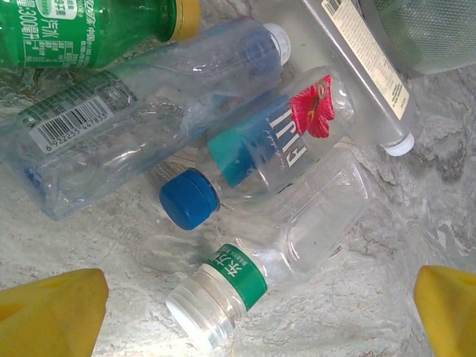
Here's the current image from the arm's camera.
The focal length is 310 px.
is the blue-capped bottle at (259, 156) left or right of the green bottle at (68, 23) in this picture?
right

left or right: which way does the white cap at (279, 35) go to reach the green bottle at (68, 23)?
left

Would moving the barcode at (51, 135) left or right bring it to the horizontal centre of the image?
right

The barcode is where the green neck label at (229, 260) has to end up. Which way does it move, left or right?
left

